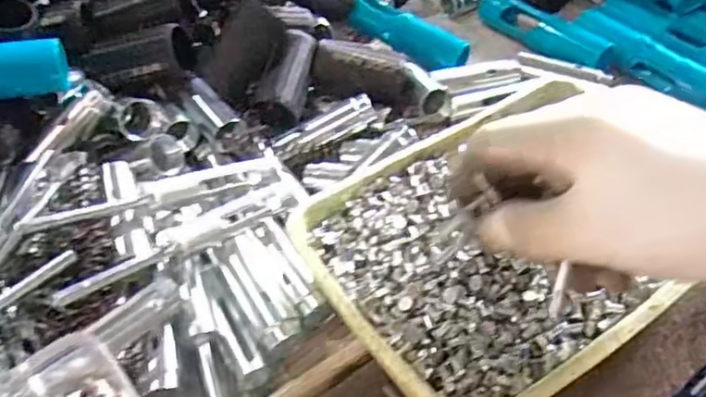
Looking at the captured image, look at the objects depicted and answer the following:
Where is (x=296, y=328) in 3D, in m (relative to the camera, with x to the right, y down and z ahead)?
(-0.029, 0.066, 0.309)

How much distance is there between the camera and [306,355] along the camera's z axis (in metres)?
0.32

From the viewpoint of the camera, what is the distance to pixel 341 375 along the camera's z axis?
288 mm

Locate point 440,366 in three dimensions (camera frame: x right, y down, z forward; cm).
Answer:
(3.6, 6.9, 24.6)

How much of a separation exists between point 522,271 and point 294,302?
11.9 centimetres

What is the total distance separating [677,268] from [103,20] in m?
0.37

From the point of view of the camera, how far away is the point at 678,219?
0.20m

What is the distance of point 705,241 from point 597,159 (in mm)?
44

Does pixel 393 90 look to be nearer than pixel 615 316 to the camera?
No

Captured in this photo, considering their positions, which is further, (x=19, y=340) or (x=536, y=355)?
(x=19, y=340)

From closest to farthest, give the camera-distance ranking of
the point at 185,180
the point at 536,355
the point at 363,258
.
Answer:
the point at 536,355 < the point at 363,258 < the point at 185,180

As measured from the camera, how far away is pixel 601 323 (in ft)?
0.87

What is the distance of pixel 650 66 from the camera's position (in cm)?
45.2

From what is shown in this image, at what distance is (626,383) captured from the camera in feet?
0.97

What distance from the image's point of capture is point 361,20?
1.611 feet

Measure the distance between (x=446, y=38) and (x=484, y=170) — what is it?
24.4 cm

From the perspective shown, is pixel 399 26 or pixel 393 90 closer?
pixel 393 90

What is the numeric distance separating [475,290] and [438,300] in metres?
0.02

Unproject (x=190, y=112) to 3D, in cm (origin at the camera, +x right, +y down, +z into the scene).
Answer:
(-10.6, -5.6, 39.5)

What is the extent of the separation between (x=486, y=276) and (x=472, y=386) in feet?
0.18

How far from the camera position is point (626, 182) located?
0.21 metres

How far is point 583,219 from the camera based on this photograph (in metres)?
0.22

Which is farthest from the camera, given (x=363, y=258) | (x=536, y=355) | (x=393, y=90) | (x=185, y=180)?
(x=393, y=90)
